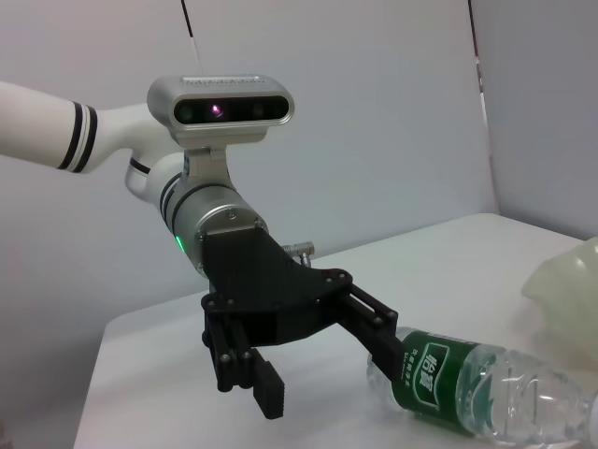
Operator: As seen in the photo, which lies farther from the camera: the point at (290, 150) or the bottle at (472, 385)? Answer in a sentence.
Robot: It's the point at (290, 150).
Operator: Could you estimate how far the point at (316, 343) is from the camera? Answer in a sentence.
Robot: That's 579 millimeters.
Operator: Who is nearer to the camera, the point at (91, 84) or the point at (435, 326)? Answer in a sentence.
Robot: The point at (435, 326) is closest.
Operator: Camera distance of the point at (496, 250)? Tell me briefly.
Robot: Estimated at 730 millimeters.
